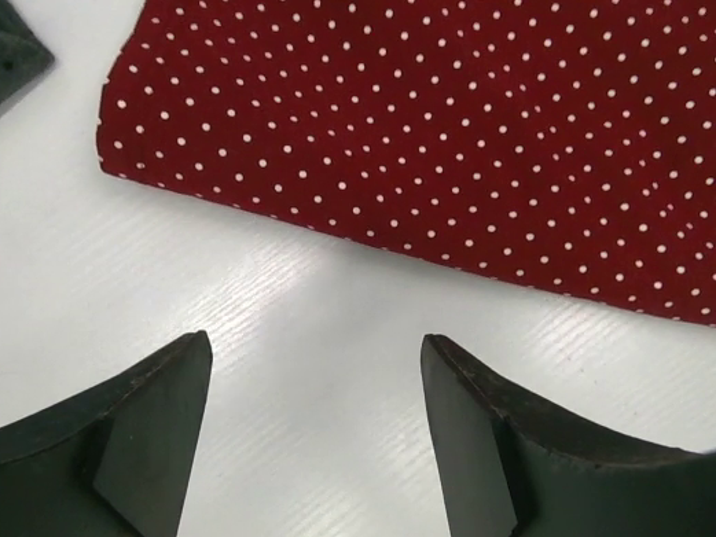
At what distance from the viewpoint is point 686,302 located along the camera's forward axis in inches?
10.46

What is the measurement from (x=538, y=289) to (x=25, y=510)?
23.9cm

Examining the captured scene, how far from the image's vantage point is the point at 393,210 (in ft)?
0.837

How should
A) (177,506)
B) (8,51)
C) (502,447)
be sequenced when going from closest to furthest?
(502,447) → (177,506) → (8,51)

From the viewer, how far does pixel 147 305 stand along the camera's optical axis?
26.1cm

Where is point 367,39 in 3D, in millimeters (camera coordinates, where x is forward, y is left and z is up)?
(261, -4, 110)

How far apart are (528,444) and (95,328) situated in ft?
0.790

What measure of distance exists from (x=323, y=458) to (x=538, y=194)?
0.544 ft

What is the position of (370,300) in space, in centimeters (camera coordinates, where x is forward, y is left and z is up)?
(26.6, -0.6, -1.6)

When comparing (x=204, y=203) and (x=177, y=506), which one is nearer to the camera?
(x=177, y=506)

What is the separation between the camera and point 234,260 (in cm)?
26.4

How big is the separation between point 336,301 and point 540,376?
0.357ft

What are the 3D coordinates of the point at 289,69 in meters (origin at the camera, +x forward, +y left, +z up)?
(0.259, 0.033, 0.095)

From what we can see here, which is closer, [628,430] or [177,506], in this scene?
[177,506]

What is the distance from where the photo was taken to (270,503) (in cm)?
26.1

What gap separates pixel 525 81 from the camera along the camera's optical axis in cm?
26.5

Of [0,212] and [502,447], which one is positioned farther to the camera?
[0,212]

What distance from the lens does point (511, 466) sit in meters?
0.077

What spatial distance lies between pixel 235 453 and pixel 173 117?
0.164 meters

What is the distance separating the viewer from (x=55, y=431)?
3.10 inches

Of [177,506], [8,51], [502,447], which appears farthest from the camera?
[8,51]

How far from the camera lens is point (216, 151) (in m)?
0.248
